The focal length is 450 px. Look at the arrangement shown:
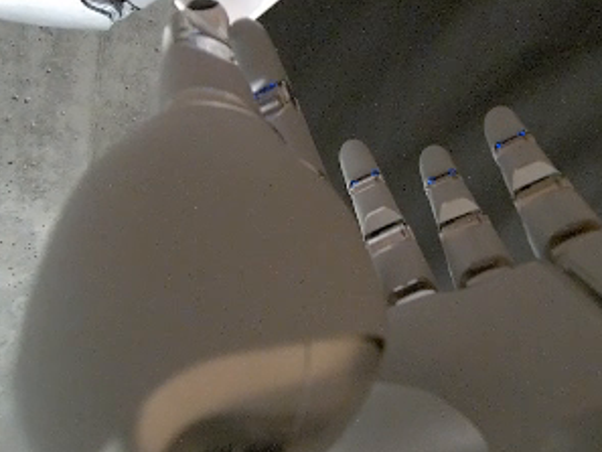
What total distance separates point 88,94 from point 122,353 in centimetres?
89.0

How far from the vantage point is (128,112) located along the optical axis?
2.959 ft

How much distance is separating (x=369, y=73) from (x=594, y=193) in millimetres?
336

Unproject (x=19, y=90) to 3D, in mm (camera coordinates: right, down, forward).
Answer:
(-431, -199, 762)

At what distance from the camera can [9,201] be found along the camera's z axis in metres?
0.84

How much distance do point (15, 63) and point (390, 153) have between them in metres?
0.58

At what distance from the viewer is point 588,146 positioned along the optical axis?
0.46m

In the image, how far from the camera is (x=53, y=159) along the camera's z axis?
85.2 cm

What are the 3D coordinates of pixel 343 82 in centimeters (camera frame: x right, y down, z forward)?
(6.8, -20.5, 67.8)

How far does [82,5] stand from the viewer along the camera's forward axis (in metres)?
0.21

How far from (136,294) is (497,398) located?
0.04 metres

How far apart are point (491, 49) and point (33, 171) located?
0.77 metres

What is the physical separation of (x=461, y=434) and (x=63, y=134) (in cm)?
91.2

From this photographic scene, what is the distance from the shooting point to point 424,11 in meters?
0.56

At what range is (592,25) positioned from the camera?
0.43m

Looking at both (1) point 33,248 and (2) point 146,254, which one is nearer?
(2) point 146,254

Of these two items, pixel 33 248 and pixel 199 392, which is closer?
pixel 199 392

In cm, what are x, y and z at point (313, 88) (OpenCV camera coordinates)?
(2.3, -20.8, 72.4)

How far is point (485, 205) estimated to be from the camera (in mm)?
560

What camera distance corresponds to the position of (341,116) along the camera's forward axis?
69.3 cm
